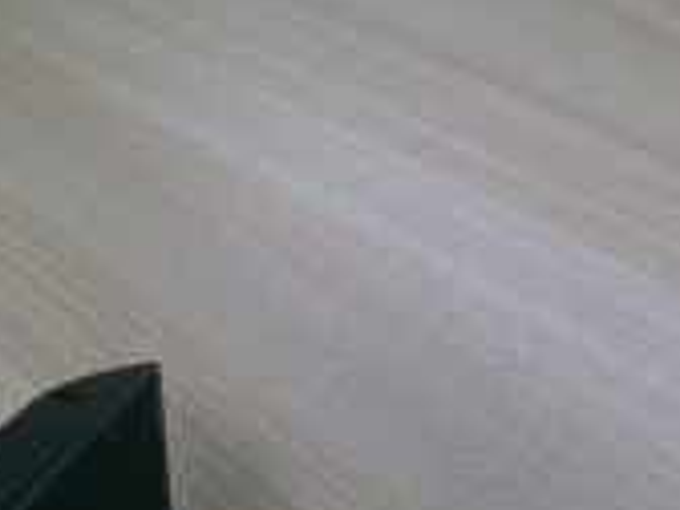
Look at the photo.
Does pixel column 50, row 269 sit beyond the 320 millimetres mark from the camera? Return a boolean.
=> False
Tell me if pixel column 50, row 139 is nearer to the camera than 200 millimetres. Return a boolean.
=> True
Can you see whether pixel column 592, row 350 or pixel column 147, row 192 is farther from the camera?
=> Pixel column 147, row 192
